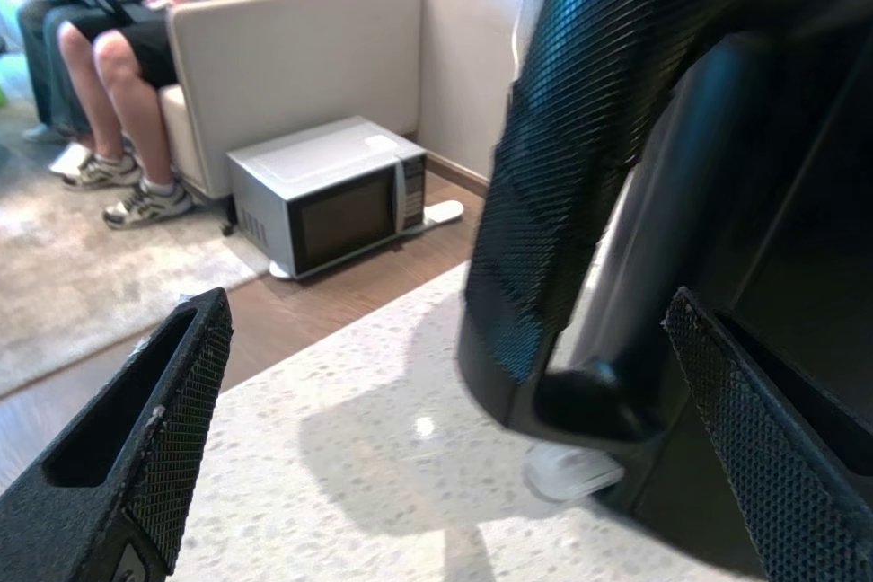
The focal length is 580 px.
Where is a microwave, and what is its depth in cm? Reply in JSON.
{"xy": [330, 180], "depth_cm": 150.2}
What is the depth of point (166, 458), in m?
0.079
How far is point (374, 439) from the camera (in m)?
0.224
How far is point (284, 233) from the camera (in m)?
1.504
